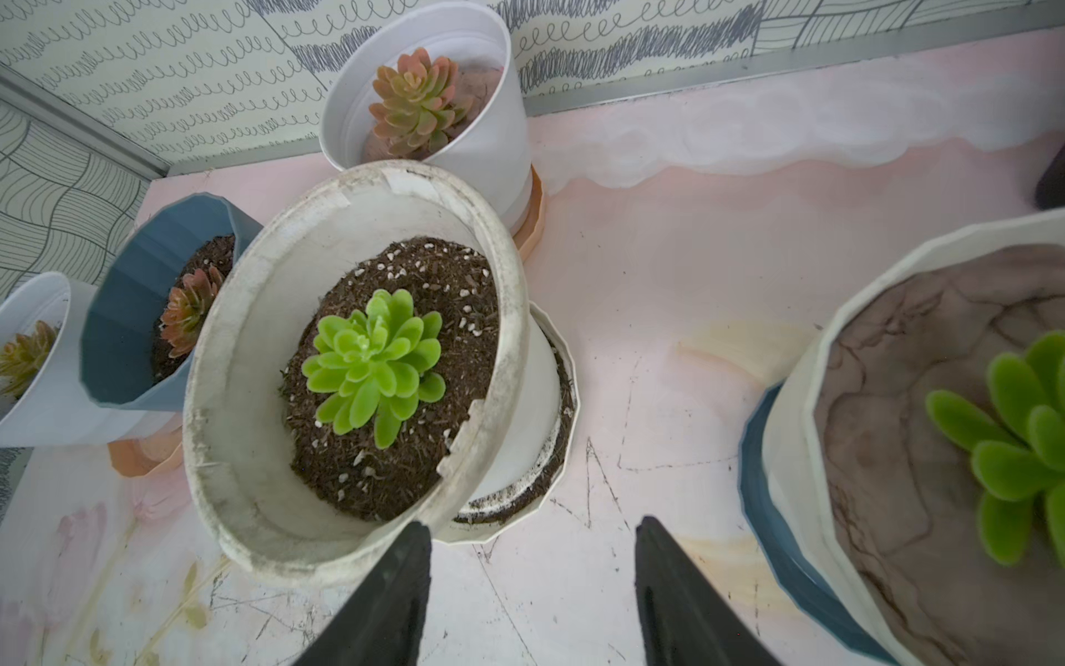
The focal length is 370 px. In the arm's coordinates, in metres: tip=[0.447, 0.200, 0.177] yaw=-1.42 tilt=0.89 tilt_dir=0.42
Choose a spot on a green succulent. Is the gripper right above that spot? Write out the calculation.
Green succulent: at (374, 363)
Where the gripper would land: (604, 509)
Error right in the picture: about -0.081 m
Error up in the picture: about 0.058 m
Picture right, in the arm's axes = (cos(yaw), sin(yaw)) = (cos(-1.42), sin(-1.42)) = (0.150, -0.989)
Picture up, in the arm's axes = (-sin(yaw), cos(yaw)) = (0.989, 0.150)
Move = error right * picture right + error up * picture up = -0.081 * (0.150, -0.989) + 0.058 * (0.989, 0.150) = (0.045, 0.089) m
Target = tip + move = (0.447, 0.200) + (0.045, 0.089) = (0.492, 0.289) m
Length of the move = sqrt(0.045^2 + 0.089^2) = 0.100 m
Lined up (within 0.02 m)? 0.100 >= 0.02, so no
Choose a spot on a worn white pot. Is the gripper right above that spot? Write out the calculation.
Worn white pot: at (242, 461)
Where the gripper would land: (604, 509)
Error right in the picture: about -0.148 m
Error up in the picture: about 0.020 m
Picture right, in the arm's axes = (cos(yaw), sin(yaw)) = (cos(-1.42), sin(-1.42)) = (0.150, -0.989)
Picture up, in the arm's axes = (-sin(yaw), cos(yaw)) = (0.989, 0.150)
Move = error right * picture right + error up * picture up = -0.148 * (0.150, -0.989) + 0.020 * (0.989, 0.150) = (-0.002, 0.149) m
Target = tip + move = (0.447, 0.200) + (-0.002, 0.149) = (0.445, 0.349) m
Length of the move = sqrt((-0.002)^2 + 0.149^2) = 0.149 m
Lined up (within 0.02 m)? 0.149 >= 0.02, so no
